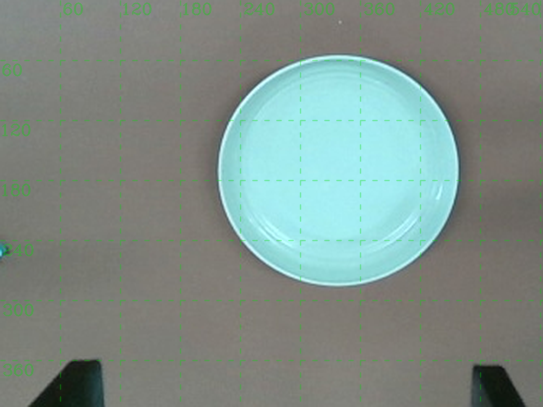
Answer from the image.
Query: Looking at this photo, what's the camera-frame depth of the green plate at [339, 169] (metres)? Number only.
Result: 0.534
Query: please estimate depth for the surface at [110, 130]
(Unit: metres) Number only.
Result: 0.545
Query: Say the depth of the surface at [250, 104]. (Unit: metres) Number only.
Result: 0.513
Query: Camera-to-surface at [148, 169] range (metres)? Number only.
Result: 0.554
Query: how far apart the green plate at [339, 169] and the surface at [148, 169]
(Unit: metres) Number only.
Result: 0.165
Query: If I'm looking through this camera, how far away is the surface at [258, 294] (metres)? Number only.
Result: 0.586
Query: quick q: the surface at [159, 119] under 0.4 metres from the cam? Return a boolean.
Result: false
